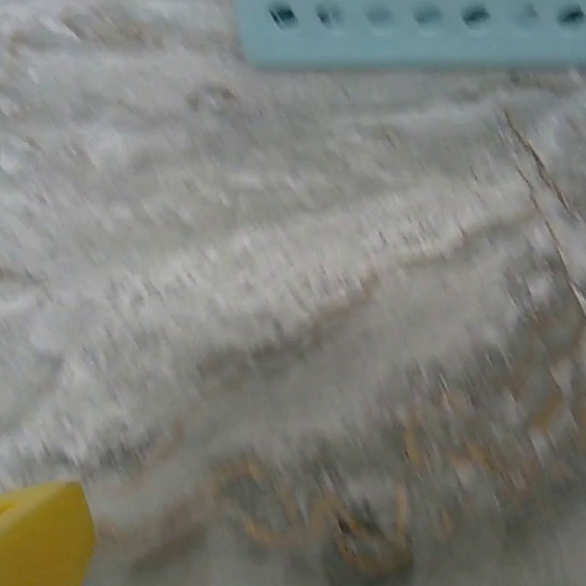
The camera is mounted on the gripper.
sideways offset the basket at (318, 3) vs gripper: Left by 1.4 cm
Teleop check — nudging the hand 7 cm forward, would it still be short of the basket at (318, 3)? Yes
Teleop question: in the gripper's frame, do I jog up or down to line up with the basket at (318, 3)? Up
